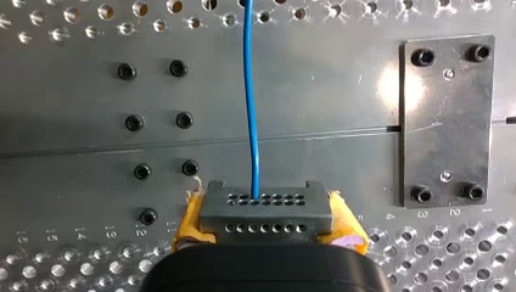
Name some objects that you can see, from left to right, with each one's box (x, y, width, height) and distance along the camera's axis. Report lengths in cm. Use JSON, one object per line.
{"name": "black screw", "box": [117, 63, 21, 19], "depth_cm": 21.7}
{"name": "black screw", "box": [125, 114, 20, 17], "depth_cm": 22.3}
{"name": "black screw", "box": [134, 164, 18, 16], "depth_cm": 23.0}
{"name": "black screw", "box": [140, 208, 18, 18], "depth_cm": 23.6}
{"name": "black screw", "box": [169, 60, 18, 18], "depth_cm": 21.6}
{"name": "black screw", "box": [176, 112, 18, 17], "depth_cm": 22.2}
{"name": "black screw", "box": [181, 159, 19, 17], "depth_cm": 22.9}
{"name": "black metal plate", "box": [400, 35, 94, 173], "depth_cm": 21.0}
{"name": "black screw", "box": [410, 185, 22, 18], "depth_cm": 22.2}
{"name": "black screw", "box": [411, 49, 25, 18], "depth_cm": 20.6}
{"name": "black screw", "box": [461, 182, 23, 19], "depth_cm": 22.2}
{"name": "black screw", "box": [466, 45, 24, 18], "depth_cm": 20.5}

